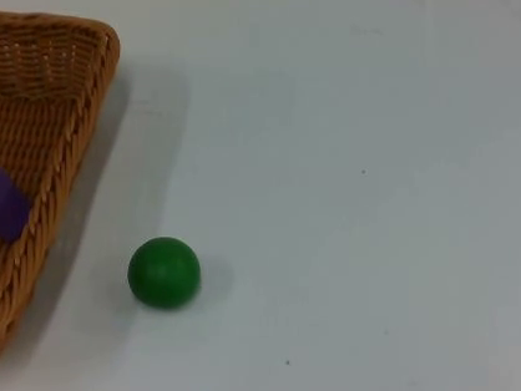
Input: Planning a pinch grasp on the green ball @ (166, 272): how wide is it?
(1) 8.3 centimetres (2) 4.3 centimetres
Output: 2
Input: Estimate the distance from the camera to the green ball @ (166, 272).
(1) 21.9 centimetres (2) 44.4 centimetres (3) 10.8 centimetres (4) 5.3 centimetres
Output: 2
